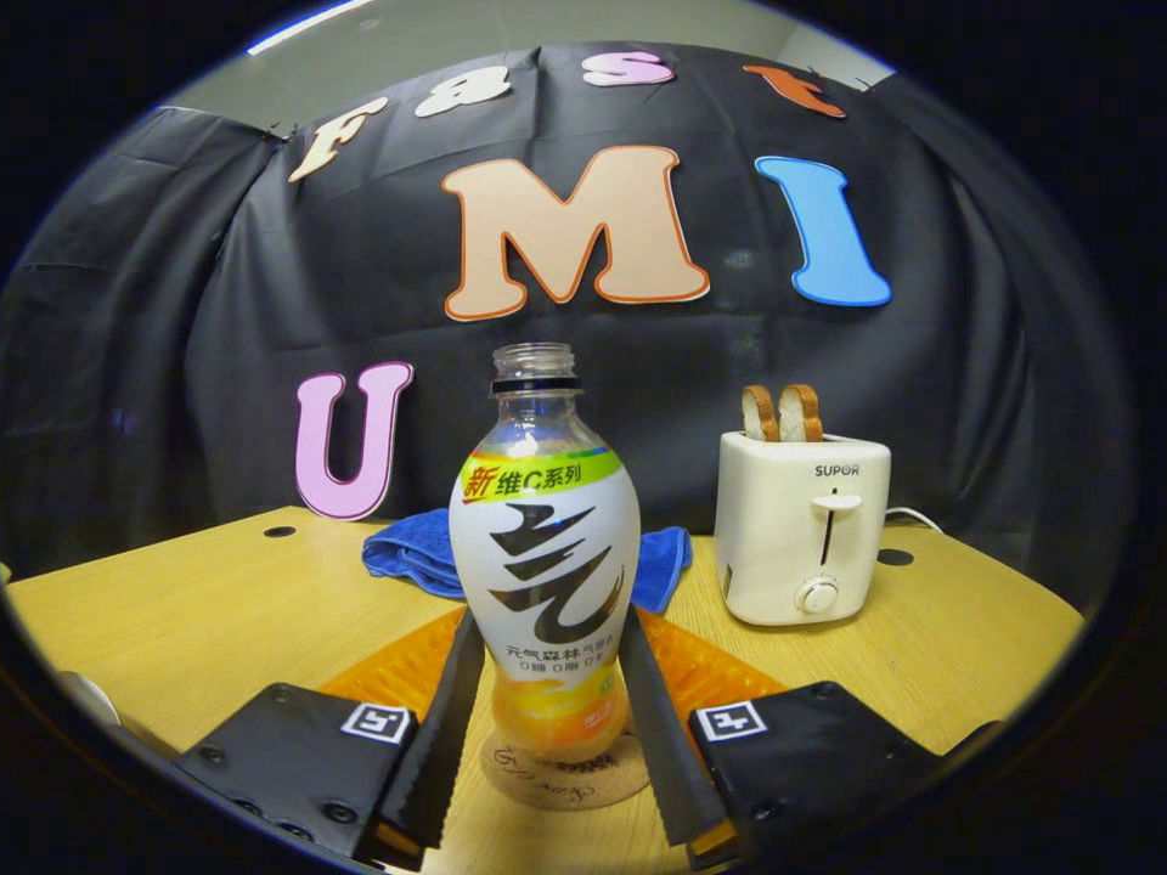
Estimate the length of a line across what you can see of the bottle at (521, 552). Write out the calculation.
Real size ≈ 5.2 cm
Endpoints: (454, 552), (637, 552)
Size in the image = 637 - 454 = 183 px
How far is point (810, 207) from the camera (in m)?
0.501
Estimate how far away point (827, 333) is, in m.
0.541
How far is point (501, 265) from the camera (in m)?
0.638
